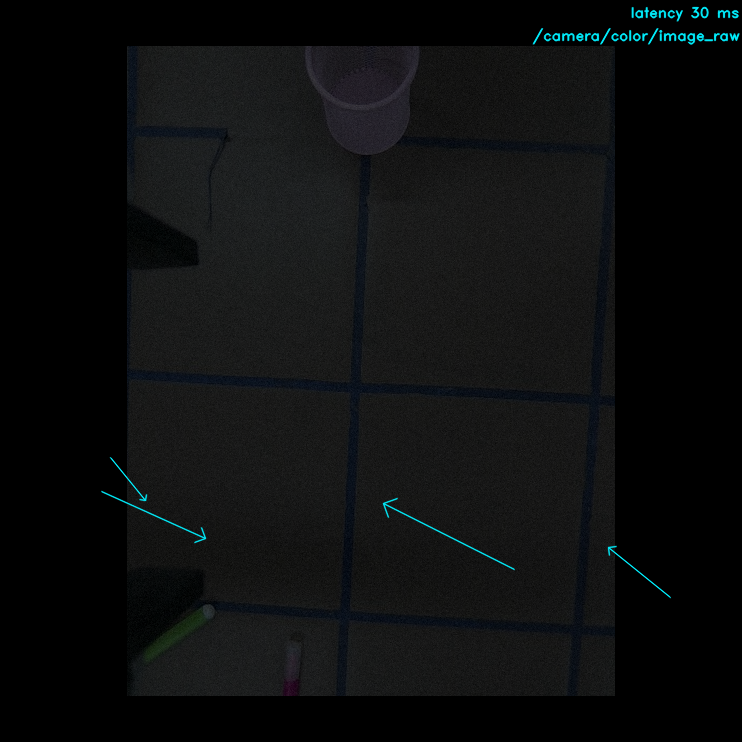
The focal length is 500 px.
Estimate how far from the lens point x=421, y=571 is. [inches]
approximately 20.1 inches
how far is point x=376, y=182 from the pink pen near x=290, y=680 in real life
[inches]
approximately 20.3 inches
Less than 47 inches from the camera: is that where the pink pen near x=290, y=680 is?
yes
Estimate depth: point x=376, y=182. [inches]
approximately 19.5 inches
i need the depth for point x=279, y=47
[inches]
approximately 19.4 inches
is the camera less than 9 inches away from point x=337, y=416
no
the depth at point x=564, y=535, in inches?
approximately 19.8 inches
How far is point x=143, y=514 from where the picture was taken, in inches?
approximately 20.4 inches
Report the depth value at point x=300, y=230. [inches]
approximately 19.7 inches
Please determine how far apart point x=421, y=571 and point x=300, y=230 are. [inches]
approximately 14.5 inches
